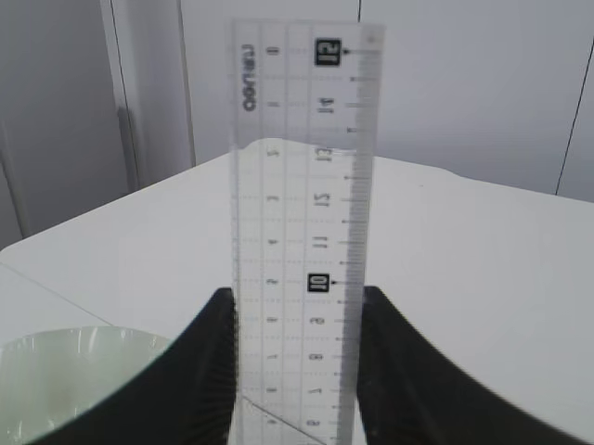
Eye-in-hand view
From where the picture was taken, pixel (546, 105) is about 0.757 metres away.
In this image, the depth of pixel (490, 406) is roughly 0.068 metres.
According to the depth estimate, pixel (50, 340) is 0.365 metres from the camera.
